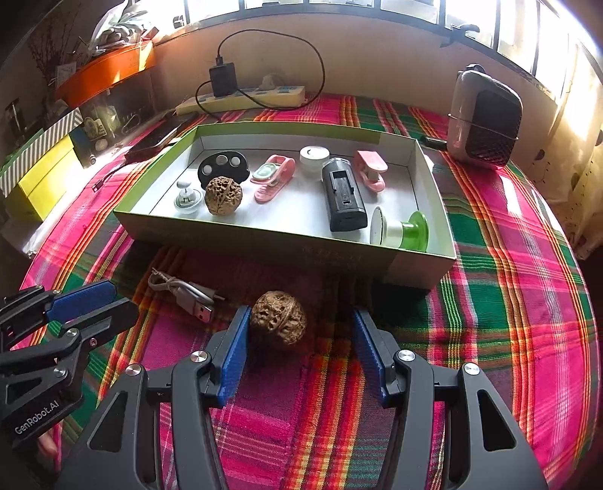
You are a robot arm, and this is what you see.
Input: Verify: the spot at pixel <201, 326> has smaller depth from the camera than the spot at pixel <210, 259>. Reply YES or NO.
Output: YES
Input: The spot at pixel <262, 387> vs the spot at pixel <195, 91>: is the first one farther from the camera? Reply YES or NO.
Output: NO
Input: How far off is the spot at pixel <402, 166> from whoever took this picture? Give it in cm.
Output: 21.3 cm
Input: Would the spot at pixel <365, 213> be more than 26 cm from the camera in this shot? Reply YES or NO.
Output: NO
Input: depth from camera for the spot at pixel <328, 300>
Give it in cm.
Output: 13.3 cm
